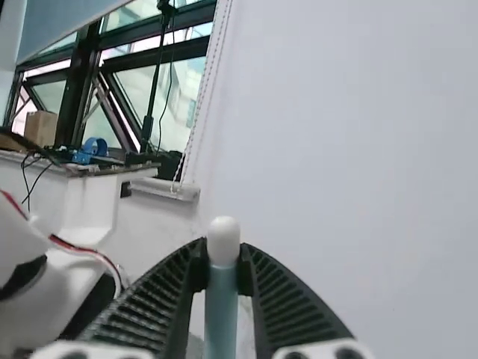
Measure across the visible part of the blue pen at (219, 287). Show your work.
Physical size ≈ 1.1 cm
Opposite edges: (207, 287), (236, 288)
Apparent size = √((236 − 207)² + (288 − 287)²) = 29 px
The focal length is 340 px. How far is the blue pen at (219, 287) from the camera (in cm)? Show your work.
Distance from the camera = focal length × physical size / apparent size = 340 × 1.1 / 29 = 12.9 cm
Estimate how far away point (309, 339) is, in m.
0.08
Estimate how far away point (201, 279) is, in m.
0.12
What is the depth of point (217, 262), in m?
0.12
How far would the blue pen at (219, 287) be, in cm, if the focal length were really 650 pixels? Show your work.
Distance from the camera = focal length × physical size / apparent size = 650 × 1.1 / 29 = 24.7 cm
